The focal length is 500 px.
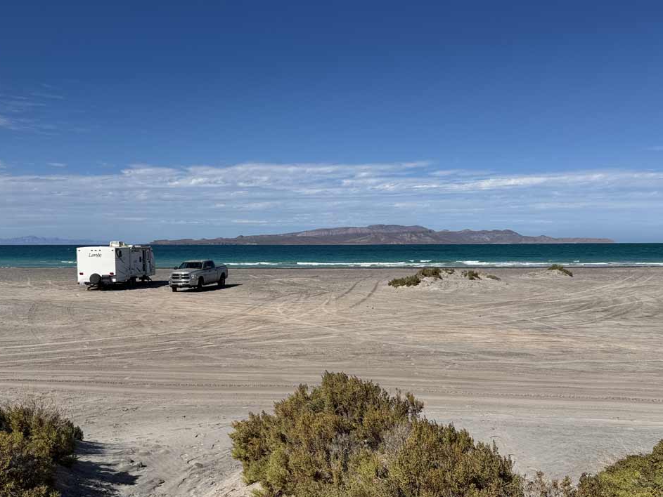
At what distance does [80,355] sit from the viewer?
49.4ft

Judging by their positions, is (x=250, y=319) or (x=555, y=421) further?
(x=250, y=319)

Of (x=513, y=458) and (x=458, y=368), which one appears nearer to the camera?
(x=513, y=458)

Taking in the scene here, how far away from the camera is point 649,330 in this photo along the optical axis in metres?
19.3

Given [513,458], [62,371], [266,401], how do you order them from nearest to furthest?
[513,458]
[266,401]
[62,371]

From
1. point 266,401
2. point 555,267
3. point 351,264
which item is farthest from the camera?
point 351,264

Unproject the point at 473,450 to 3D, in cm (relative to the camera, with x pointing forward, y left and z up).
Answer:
(529, -152, -217)

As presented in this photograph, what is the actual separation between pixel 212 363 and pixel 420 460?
10.3 m

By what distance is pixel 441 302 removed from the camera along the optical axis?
27.2 m

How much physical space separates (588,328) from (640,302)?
31.9 ft

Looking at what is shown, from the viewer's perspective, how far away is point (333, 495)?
504cm

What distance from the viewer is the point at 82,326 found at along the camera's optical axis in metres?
19.7

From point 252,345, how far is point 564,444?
1106cm

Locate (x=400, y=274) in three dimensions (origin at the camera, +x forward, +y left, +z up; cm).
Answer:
(4758, -651, -251)

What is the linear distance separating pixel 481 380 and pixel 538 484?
8.13m

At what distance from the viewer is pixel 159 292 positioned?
30102 millimetres

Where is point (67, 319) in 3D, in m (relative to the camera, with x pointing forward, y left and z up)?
(21.02, 11.27, -3.07)

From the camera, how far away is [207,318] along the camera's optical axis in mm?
21677

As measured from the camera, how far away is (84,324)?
1998 centimetres

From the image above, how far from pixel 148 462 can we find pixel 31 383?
20.5ft

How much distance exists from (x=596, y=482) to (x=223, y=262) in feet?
243

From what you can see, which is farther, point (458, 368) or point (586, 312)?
point (586, 312)

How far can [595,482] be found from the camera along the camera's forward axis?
15.3ft
